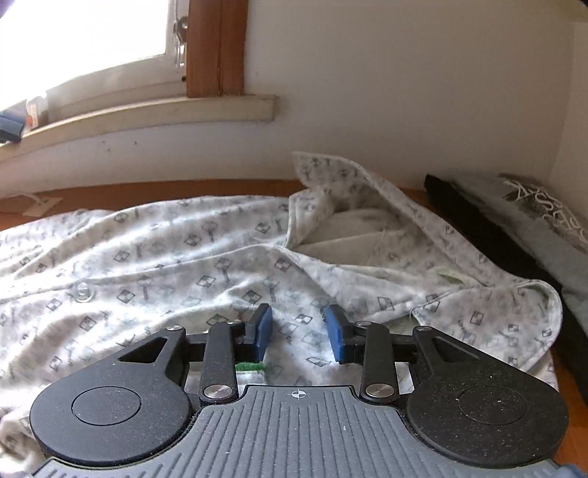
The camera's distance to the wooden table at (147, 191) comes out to 32 cm.
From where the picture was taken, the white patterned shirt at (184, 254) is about 20 cm away.
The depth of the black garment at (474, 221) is 27 cm.
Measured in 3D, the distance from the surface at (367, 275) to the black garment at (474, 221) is 18 cm.
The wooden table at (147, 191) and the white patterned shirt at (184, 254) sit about 18 cm from each other.
